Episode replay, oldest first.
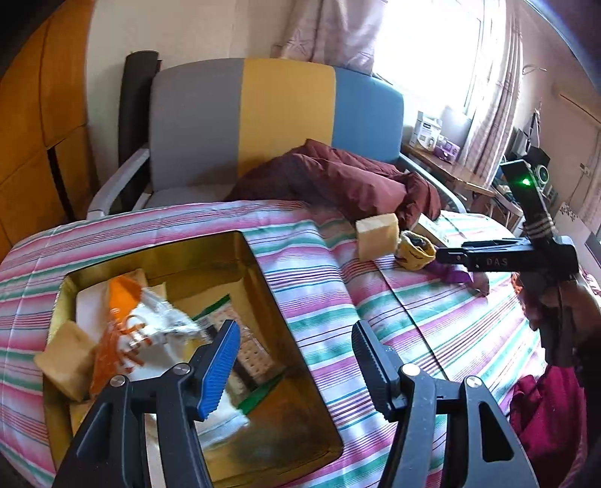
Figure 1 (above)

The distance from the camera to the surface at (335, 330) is 0.260 m.
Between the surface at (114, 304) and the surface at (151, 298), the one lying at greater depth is the surface at (151, 298).
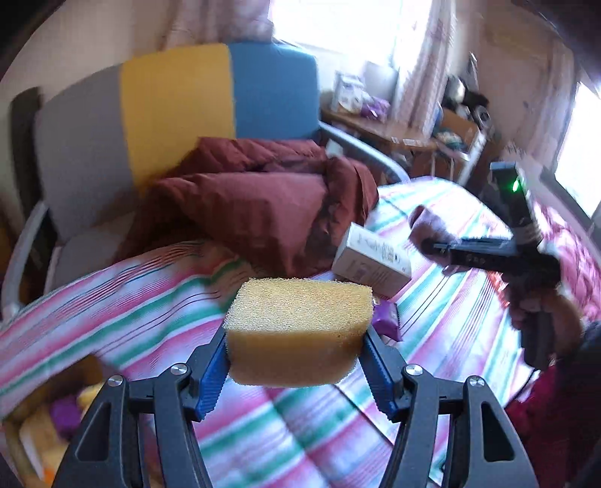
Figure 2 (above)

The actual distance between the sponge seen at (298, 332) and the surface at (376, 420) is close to 0.180 m.
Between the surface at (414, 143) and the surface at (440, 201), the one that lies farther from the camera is the surface at (414, 143).
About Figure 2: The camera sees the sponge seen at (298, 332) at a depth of 0.098 m.
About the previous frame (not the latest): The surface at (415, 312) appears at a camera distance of 0.294 m.
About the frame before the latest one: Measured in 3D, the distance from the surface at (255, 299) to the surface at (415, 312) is 0.222 m.
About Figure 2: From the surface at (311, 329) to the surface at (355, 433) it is 0.169 m.
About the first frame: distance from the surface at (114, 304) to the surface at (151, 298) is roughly 0.033 m
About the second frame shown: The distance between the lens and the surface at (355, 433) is 0.178 m.
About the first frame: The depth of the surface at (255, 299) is 0.278 m.
